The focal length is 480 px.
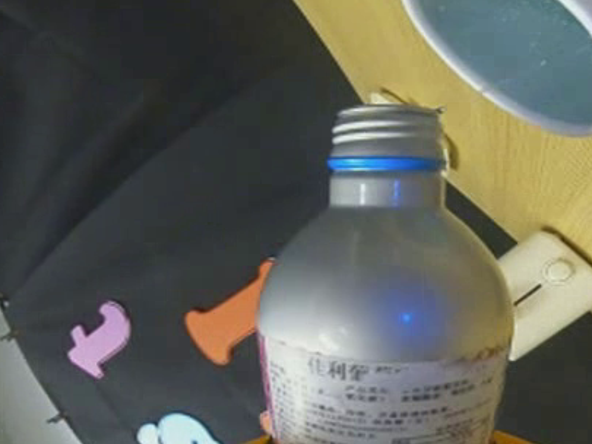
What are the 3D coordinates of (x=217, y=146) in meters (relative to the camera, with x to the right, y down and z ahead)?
(-0.169, -0.184, 0.998)

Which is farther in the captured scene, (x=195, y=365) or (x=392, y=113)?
(x=195, y=365)

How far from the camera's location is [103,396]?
1.058 metres

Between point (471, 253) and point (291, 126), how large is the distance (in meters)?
0.884

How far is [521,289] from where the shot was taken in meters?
0.490

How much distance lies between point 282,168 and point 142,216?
34.6cm

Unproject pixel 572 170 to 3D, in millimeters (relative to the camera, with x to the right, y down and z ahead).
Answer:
(204, -50, 315)

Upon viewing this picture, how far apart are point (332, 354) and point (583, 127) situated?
81mm

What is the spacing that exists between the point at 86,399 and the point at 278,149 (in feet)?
2.811

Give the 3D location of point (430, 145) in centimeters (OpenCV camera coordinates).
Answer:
(2.9, -2.0, 10.2)

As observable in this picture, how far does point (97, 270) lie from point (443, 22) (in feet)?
3.636

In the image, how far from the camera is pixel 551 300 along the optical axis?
0.468 meters

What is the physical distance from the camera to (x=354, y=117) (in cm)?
10.5

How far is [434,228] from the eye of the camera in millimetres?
101

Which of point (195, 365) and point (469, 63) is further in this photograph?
point (195, 365)

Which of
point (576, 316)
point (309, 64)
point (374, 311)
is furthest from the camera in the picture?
point (309, 64)

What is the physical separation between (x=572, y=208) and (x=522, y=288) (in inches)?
5.99

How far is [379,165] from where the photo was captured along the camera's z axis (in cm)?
10.1

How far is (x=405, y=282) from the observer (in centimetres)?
9.2

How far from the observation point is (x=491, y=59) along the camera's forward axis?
4.43 inches

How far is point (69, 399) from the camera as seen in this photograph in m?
1.106

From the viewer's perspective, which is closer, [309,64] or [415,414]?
[415,414]

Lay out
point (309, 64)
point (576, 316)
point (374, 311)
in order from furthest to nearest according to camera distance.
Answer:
point (309, 64) > point (576, 316) > point (374, 311)
